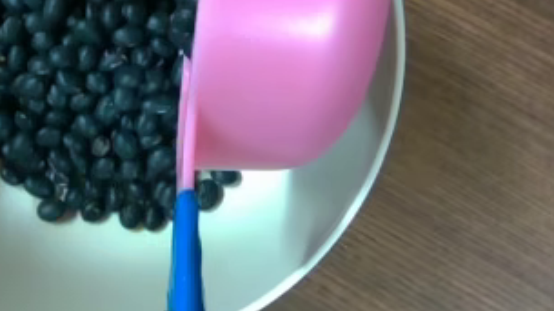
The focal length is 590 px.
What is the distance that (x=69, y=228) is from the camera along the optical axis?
8.34 inches

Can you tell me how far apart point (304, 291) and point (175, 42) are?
0.126 metres

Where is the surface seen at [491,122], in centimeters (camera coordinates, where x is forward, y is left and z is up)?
(26.3, -8.9, 1.4)

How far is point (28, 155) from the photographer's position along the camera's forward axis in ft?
0.664

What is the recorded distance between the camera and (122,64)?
19.7 cm

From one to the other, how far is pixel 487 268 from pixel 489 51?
9.2 centimetres

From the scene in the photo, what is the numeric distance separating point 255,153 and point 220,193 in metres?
0.096

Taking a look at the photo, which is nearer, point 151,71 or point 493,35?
point 151,71

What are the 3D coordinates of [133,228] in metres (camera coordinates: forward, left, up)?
(0.213, 0.053, -0.027)

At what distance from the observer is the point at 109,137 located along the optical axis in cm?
20.5

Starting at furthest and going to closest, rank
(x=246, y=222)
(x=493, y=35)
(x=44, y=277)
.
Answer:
1. (x=493, y=35)
2. (x=246, y=222)
3. (x=44, y=277)

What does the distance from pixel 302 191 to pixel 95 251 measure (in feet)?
0.253

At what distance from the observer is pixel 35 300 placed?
173mm

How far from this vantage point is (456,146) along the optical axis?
0.863 feet

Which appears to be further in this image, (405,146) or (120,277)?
(405,146)

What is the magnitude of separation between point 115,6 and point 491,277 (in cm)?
19.1

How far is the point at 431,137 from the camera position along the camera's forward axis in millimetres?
263

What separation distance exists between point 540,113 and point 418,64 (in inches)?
2.14

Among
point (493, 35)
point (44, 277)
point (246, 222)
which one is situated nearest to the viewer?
point (44, 277)

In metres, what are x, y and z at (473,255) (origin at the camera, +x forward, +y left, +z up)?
(0.265, -0.082, -0.042)

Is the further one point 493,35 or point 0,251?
point 493,35

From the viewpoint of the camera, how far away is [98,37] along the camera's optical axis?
192 millimetres

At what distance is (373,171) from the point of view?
6.21 inches
